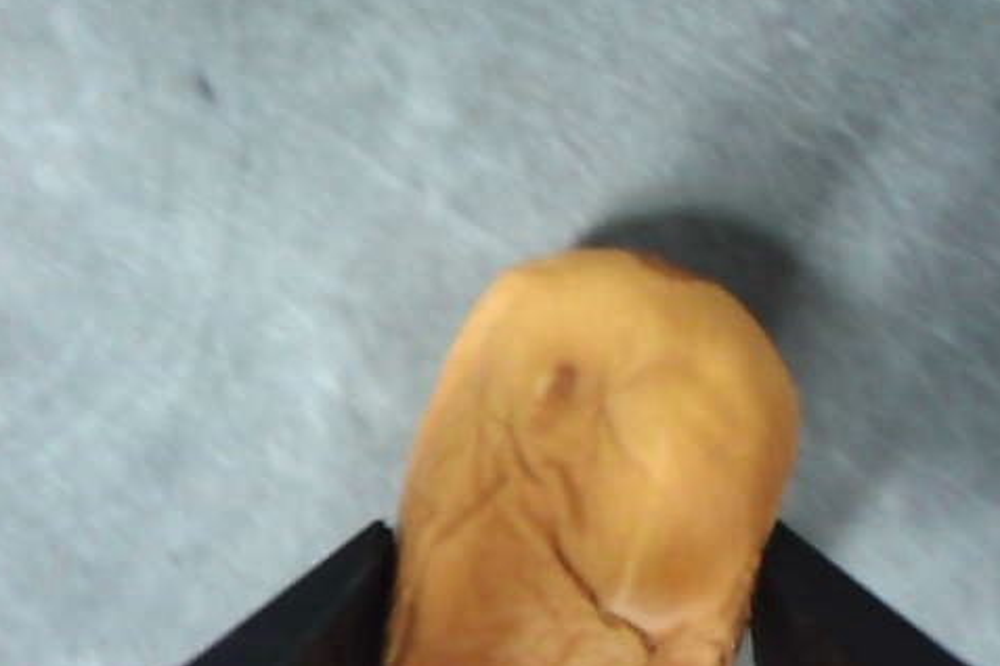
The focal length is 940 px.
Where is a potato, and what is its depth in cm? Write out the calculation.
Pixel: (581, 516)
Edge pixels: (399, 517), (750, 609)
Size in the image = sqrt((750 - 399)**2 + (609 - 517)**2) = 363 px
Actual size ~ 4.1 cm
Distance = focal length * actual size / size in the image = 940 * 4.1 / 363 = 10.6 cm
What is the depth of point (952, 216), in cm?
13.5
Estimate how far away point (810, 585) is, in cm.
10.1
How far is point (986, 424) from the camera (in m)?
0.14
